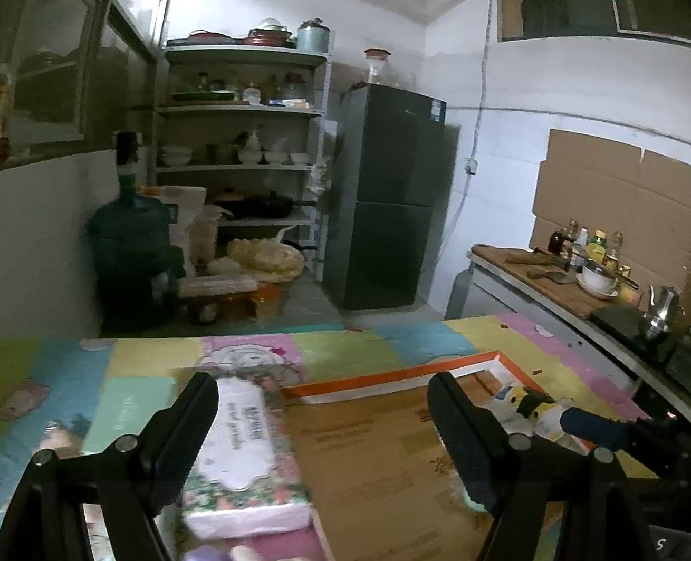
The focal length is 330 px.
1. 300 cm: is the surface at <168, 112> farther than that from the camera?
no
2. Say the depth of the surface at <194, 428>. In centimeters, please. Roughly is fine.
roughly 8 cm
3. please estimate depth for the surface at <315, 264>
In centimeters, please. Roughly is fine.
roughly 239 cm
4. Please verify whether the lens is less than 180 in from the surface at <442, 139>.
yes
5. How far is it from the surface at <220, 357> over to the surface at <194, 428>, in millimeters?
roughly 316 mm
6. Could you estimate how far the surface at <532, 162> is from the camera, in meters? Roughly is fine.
roughly 1.48 m
